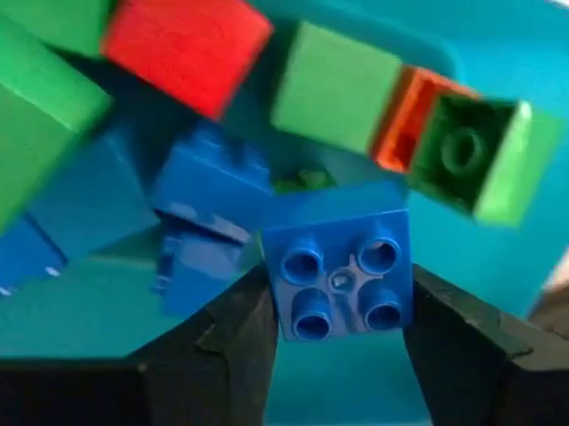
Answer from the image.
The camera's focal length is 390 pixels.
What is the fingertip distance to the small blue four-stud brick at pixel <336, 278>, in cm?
2.3

